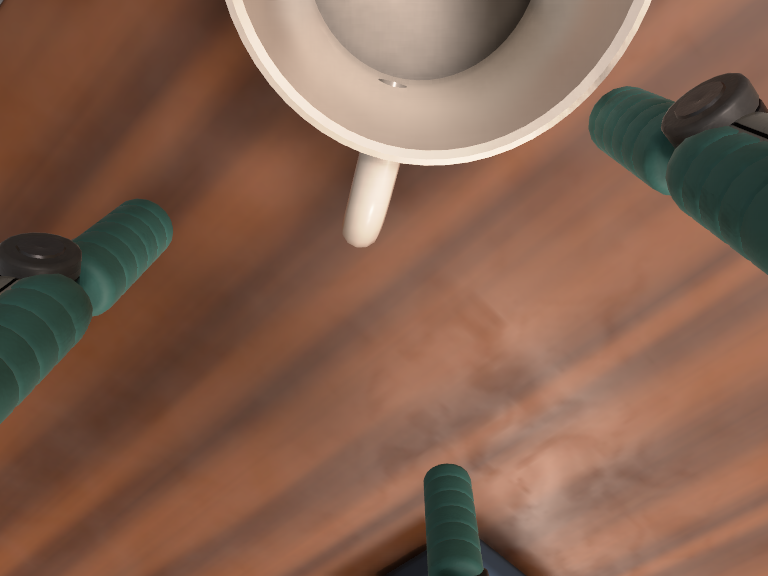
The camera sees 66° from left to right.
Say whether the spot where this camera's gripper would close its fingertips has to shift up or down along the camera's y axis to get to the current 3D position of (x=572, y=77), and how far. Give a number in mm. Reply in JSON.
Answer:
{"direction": "up", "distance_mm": 50}

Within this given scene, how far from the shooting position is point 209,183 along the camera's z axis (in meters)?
0.24

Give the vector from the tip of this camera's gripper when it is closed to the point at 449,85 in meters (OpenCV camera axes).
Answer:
(0.017, -0.070, 0.031)

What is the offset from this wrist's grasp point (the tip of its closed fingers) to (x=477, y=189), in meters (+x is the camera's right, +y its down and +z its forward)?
(0.033, -0.042, 0.071)

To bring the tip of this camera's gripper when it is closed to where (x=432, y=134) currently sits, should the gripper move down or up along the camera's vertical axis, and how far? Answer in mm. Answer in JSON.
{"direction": "up", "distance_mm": 40}

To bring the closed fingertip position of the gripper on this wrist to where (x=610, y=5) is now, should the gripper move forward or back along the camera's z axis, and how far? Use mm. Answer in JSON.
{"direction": "back", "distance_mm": 36}

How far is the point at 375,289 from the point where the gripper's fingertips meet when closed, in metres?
0.09

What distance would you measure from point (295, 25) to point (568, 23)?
7.3 centimetres

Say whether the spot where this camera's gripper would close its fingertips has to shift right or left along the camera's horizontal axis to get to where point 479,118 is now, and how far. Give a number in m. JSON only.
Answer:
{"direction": "right", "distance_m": 0.020}

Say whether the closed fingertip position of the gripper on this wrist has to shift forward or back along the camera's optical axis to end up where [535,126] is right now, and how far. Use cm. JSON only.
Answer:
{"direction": "back", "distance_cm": 3.5}

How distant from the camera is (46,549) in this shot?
0.35 m

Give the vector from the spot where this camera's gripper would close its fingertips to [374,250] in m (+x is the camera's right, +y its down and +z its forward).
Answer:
(-0.009, -0.018, 0.085)

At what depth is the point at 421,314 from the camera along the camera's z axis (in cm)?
26.6

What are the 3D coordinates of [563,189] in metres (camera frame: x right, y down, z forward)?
(0.072, -0.040, 0.237)

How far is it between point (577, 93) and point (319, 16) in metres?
0.11

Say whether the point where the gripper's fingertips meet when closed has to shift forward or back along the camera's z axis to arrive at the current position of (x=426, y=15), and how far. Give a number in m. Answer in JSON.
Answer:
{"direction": "forward", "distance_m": 0.036}

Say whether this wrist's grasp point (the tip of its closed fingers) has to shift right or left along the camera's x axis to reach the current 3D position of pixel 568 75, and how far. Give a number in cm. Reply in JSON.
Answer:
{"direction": "right", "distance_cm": 3.8}

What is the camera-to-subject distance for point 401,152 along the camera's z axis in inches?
5.33

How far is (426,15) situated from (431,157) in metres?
0.09

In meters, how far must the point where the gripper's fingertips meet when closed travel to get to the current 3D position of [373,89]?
0.07
